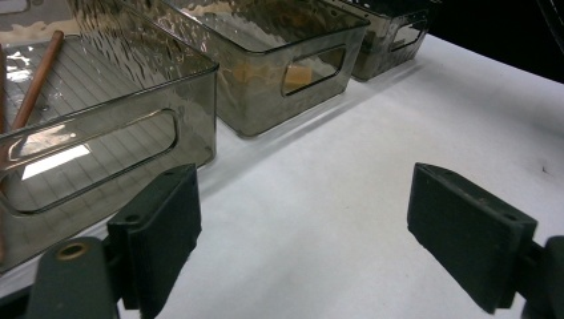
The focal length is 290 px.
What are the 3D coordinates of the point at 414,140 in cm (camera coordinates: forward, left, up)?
(28.0, -12.8, 1.9)

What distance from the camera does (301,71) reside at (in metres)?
0.333

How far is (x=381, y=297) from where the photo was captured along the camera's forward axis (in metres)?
0.163

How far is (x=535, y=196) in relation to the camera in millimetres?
247

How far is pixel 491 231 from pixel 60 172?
0.669 ft

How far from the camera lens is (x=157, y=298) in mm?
68

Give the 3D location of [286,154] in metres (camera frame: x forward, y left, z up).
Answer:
(0.238, -0.004, 0.004)

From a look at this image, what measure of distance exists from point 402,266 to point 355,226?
0.121ft

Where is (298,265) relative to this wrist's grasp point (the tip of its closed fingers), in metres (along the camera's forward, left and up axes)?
(0.057, 0.000, -0.055)

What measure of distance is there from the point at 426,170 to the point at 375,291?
10.4 cm

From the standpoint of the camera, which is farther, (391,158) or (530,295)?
(391,158)

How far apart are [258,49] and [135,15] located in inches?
6.87

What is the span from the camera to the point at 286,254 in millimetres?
174

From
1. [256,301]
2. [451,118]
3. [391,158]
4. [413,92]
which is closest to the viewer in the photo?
[256,301]

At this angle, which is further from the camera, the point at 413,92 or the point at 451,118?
the point at 413,92

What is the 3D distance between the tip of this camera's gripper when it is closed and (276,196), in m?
0.095

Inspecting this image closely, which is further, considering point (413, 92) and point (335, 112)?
point (413, 92)

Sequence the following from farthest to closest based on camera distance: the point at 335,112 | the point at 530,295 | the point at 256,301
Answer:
the point at 335,112
the point at 256,301
the point at 530,295

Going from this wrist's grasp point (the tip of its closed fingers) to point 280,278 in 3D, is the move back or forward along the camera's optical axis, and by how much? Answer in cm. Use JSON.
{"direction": "forward", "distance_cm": 4.9}

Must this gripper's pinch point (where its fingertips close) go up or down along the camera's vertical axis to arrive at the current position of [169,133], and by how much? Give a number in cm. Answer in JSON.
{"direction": "up", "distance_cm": 2.5}

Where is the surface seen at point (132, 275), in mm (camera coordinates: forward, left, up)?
(64, 33, -26)

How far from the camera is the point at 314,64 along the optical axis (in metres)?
0.343

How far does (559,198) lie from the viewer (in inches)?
9.78

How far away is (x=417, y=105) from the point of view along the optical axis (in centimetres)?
32.9

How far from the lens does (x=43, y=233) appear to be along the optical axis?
0.475 feet

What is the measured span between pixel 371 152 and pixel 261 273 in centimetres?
14.9

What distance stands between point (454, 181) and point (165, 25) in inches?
10.16
